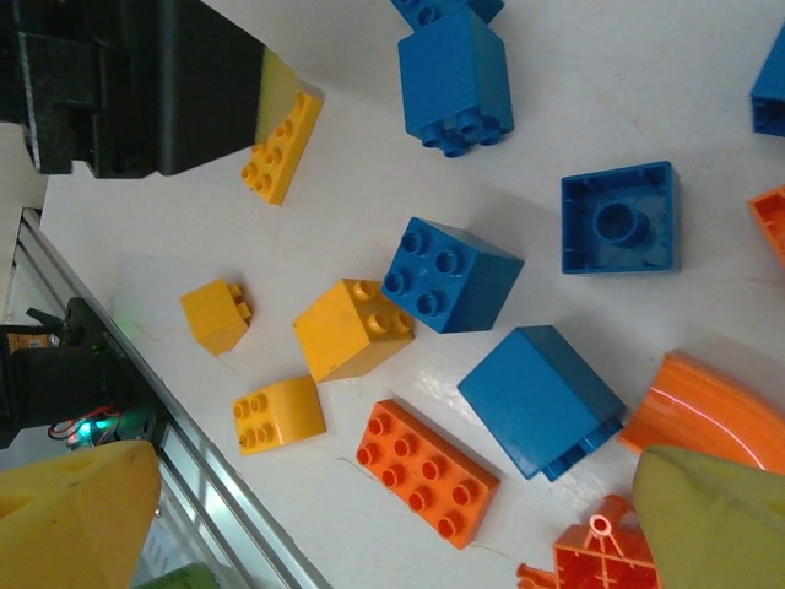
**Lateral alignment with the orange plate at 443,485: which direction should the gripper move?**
right

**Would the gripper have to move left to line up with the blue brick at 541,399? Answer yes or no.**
no

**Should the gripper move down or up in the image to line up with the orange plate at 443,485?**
down

